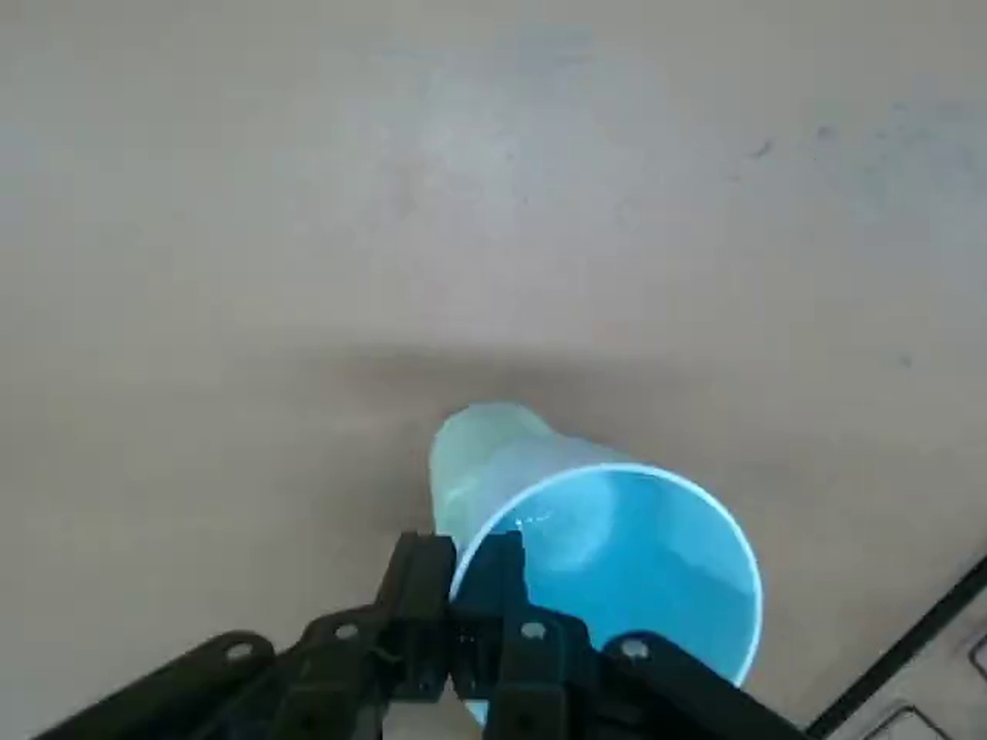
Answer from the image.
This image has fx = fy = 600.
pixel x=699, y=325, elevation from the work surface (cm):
0
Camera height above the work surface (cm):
32
